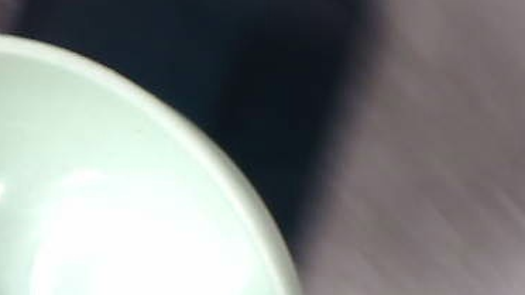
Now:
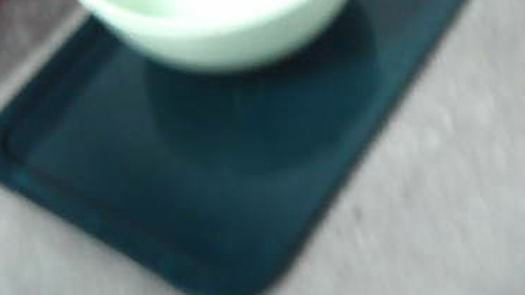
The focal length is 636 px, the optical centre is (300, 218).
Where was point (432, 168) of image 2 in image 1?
out of view
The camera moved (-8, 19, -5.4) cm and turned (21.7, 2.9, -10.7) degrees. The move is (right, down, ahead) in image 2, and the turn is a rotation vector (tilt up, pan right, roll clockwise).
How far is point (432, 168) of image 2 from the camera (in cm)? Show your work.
In image 1: out of view, so can't triangulate
Estimated depth ≈ 27.1 cm
